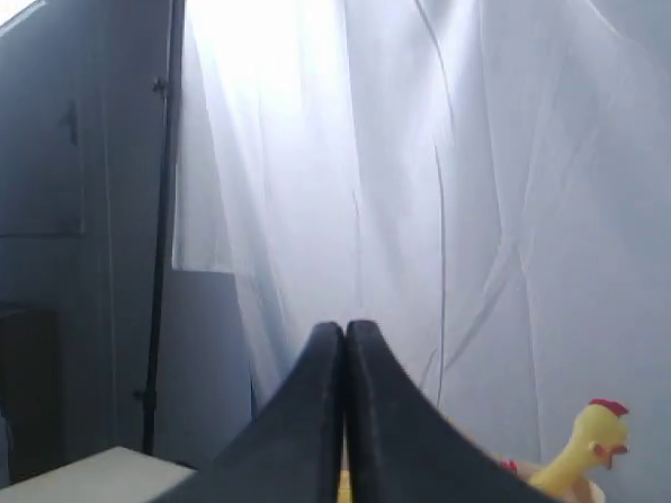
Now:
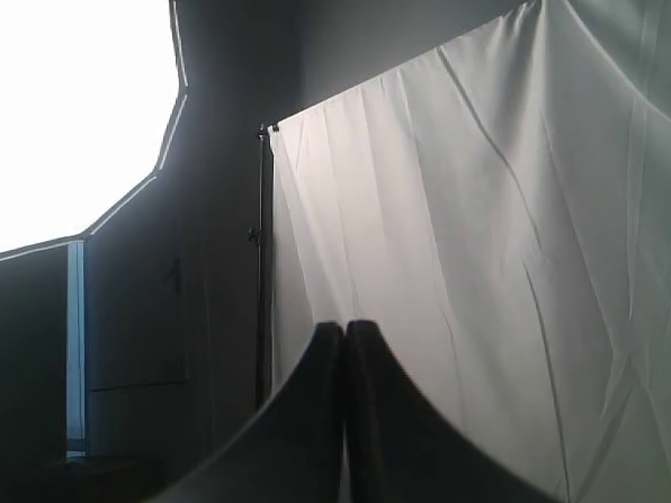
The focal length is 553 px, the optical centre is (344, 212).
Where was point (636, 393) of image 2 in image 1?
[516, 276]
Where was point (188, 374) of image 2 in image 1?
[85, 227]
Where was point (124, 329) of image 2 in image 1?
[14, 175]
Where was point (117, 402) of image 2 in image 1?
[7, 249]
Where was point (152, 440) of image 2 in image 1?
[46, 289]
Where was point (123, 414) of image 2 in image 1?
[14, 262]
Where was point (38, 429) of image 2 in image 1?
out of view
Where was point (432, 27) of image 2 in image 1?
out of view
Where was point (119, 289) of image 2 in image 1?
[8, 132]
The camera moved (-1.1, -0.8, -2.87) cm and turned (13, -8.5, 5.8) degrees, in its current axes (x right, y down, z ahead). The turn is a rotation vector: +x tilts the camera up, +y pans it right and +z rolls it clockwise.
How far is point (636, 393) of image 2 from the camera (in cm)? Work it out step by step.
Match in image 1: (516, 276)
Lens distortion: small
Corrected for the turn = (516, 276) rotated by (-13, 8.5, -5.8) degrees = (637, 393)
Disparity in x = 637 - 636 = 1 px, too small to triangulate
Depth: about 76.8 cm
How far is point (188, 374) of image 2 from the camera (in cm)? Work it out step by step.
Match in image 1: (85, 227)
Lens distortion: small
Corrected for the turn = (85, 227) rotated by (-13, 8.5, -5.8) degrees = (181, 373)
Disparity in x = 181 - 188 = -7 px, too small to triangulate
Depth: about 203.0 cm
